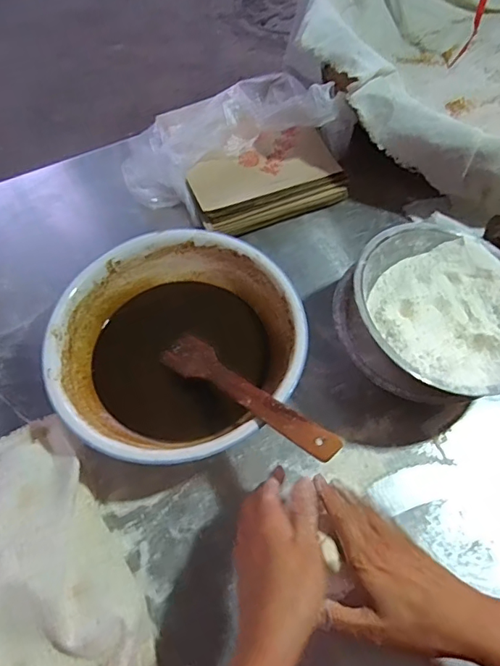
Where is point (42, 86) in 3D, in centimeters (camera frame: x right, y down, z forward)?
(-97.6, -115.9, 233.7)

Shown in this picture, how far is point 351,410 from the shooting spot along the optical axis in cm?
54.2

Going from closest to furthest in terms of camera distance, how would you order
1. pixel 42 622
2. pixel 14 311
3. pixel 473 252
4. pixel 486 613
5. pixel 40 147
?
1. pixel 486 613
2. pixel 42 622
3. pixel 473 252
4. pixel 14 311
5. pixel 40 147

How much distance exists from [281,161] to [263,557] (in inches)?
19.63

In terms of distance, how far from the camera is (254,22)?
2290mm

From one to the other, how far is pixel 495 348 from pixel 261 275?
9.66 inches

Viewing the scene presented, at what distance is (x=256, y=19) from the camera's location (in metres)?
2.289

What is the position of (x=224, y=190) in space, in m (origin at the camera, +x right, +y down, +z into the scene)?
(-0.033, -0.182, 0.634)

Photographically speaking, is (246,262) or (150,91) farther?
(150,91)

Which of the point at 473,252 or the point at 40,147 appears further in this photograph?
the point at 40,147

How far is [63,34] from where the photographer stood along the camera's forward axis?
2396mm

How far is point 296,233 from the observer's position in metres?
0.675

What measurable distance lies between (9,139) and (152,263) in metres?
2.087

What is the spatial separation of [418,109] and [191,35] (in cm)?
220.2

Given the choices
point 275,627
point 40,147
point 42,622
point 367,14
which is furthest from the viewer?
point 40,147

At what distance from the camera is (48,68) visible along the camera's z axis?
2.368 metres

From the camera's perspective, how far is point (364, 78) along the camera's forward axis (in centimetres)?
56.8

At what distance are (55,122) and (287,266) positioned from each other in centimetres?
207.7

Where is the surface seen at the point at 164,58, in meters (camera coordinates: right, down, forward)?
(-0.402, -1.296, 2.350)

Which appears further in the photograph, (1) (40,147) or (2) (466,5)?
(1) (40,147)

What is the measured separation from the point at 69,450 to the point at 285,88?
52.8cm

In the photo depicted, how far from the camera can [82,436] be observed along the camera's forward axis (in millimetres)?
444

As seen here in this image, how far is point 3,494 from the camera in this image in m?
0.454
